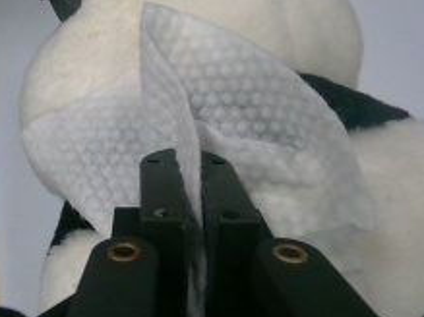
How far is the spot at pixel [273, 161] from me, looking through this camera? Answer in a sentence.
From where the picture was taken, the spot at pixel [273, 161] is about 10 centimetres away.
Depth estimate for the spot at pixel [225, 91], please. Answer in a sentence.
The range from the camera to the spot at pixel [225, 91] is 11 centimetres.
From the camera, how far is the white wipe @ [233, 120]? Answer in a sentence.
The distance from the camera to the white wipe @ [233, 120] is 11 centimetres.
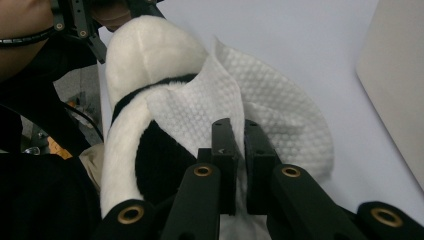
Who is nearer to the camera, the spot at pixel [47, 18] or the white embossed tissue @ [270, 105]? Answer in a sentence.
Comparing the spot at pixel [47, 18] and the white embossed tissue @ [270, 105], the smaller distance from the camera belongs to the white embossed tissue @ [270, 105].
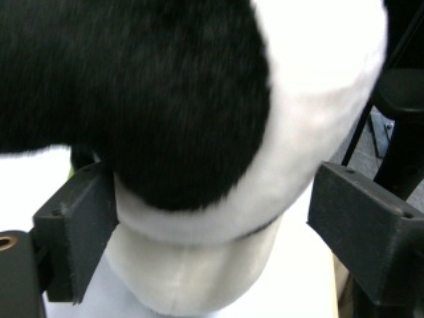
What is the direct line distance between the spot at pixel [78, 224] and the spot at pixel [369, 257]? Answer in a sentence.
The distance of the spot at pixel [78, 224] from the spot at pixel [369, 257] is about 8 centimetres.
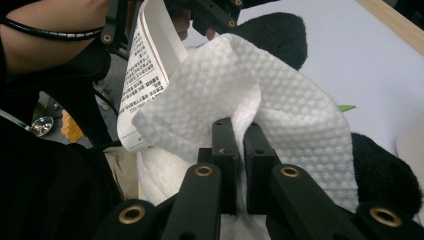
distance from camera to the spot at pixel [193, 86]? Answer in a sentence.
The depth of the spot at pixel [193, 86] is 10 centimetres.
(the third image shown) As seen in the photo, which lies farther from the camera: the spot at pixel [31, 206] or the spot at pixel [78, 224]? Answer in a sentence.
Between the spot at pixel [78, 224] and the spot at pixel [31, 206], the one that lies farther from the camera is the spot at pixel [31, 206].
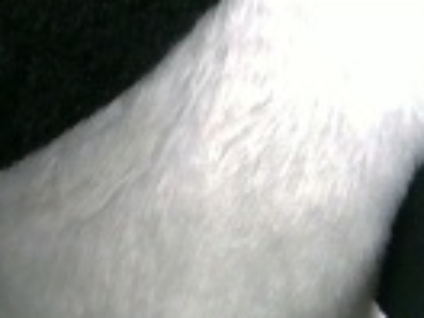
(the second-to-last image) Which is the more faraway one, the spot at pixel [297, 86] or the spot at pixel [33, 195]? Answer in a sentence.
In terms of distance to the camera, between the spot at pixel [297, 86] and the spot at pixel [33, 195] the larger belongs to the spot at pixel [33, 195].
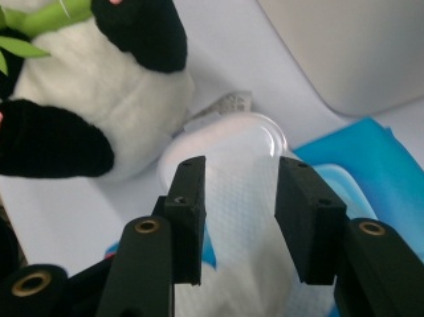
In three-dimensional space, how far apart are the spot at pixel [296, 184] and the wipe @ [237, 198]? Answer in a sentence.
Measured in 3D, the distance from the spot at pixel [296, 184] to the wipe @ [237, 198] is 9 centimetres.
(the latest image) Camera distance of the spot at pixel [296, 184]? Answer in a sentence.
The picture puts the spot at pixel [296, 184] at a depth of 9 centimetres.
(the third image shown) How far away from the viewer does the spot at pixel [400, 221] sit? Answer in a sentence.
The z-distance from the camera to the spot at pixel [400, 221] is 7 centimetres.
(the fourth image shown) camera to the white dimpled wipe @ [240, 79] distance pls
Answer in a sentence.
The depth of the white dimpled wipe @ [240, 79] is 10 centimetres.
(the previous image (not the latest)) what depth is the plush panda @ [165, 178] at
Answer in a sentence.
The distance from the camera to the plush panda @ [165, 178] is 8 centimetres.
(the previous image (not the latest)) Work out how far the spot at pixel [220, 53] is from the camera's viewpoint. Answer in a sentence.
From the lens, the spot at pixel [220, 53] is about 7 centimetres away.
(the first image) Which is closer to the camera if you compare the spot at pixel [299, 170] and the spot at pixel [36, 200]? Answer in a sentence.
Depth-wise, of the spot at pixel [299, 170] and the spot at pixel [36, 200], the nearer is the spot at pixel [299, 170].
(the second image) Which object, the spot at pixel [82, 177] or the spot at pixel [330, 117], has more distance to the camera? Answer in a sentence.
Depth comparison of the spot at pixel [82, 177] and the spot at pixel [330, 117]: the farther is the spot at pixel [82, 177].
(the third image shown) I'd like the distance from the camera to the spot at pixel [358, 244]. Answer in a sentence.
The depth at the spot at pixel [358, 244] is 8 centimetres.
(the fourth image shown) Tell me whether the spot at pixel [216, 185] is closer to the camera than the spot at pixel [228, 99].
yes
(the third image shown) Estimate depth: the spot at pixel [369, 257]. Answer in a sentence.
The estimated depth of the spot at pixel [369, 257] from the camera is 8 centimetres.
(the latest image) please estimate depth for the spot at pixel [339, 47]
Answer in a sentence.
The camera is separated from the spot at pixel [339, 47] by 19 centimetres.
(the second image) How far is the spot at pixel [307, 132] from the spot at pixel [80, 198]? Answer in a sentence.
A string stretched from the spot at pixel [307, 132] to the spot at pixel [80, 198] would measure 37 centimetres.
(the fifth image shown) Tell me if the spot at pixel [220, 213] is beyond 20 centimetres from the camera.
no
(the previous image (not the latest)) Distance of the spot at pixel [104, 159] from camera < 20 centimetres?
yes
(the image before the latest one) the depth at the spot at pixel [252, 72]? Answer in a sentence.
The camera sees the spot at pixel [252, 72] at a depth of 8 centimetres.
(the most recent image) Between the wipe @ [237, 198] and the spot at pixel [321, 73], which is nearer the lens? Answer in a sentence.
In the comparison between the spot at pixel [321, 73] and the wipe @ [237, 198], the closer to the camera is the wipe @ [237, 198].
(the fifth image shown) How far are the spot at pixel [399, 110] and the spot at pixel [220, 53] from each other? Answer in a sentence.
The spot at pixel [220, 53] lies at a distance from the spot at pixel [399, 110] of about 2 centimetres.
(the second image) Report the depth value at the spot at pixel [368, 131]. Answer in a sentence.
From the lens, the spot at pixel [368, 131] is about 24 centimetres away.
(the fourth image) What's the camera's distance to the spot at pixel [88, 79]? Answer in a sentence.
Measured from the camera, the spot at pixel [88, 79] is 41 centimetres away.
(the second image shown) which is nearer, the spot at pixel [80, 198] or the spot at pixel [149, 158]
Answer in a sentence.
Weighing the spot at pixel [80, 198] against the spot at pixel [149, 158] for camera distance, the nearer is the spot at pixel [149, 158].
